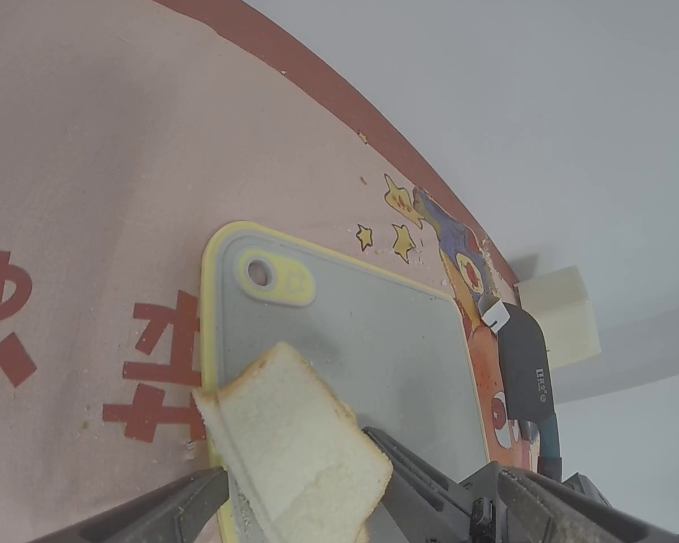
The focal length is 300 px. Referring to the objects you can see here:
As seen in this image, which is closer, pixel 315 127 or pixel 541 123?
pixel 315 127

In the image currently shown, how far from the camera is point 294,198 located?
0.598ft

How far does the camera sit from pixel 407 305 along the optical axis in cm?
22.2

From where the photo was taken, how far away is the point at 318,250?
0.17 metres

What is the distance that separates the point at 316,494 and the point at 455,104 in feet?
1.45

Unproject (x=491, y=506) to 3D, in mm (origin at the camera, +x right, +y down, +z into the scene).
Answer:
(76, 114, 107)

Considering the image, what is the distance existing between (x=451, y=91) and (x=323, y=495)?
1.424 feet

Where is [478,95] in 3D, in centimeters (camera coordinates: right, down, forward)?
(17.6, -23.9, 34.8)

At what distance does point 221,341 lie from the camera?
0.11 metres

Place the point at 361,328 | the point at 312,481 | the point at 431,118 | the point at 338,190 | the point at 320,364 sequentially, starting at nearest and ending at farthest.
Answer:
the point at 312,481 < the point at 320,364 < the point at 361,328 < the point at 338,190 < the point at 431,118

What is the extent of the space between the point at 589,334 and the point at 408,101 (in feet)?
2.00

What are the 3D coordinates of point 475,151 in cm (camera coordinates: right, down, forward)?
(20.4, -19.1, 42.7)

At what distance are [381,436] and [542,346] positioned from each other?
0.30m

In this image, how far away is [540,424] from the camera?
27.3cm

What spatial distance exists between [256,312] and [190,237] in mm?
43

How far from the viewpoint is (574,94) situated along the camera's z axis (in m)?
0.32

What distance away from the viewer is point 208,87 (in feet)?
0.55

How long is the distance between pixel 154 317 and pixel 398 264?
188 millimetres

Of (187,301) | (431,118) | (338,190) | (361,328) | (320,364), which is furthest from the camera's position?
(431,118)

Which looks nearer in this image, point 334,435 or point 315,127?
point 334,435

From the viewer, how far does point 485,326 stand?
1.171ft

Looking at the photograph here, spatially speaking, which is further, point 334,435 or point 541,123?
point 541,123

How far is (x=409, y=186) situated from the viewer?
34.1cm
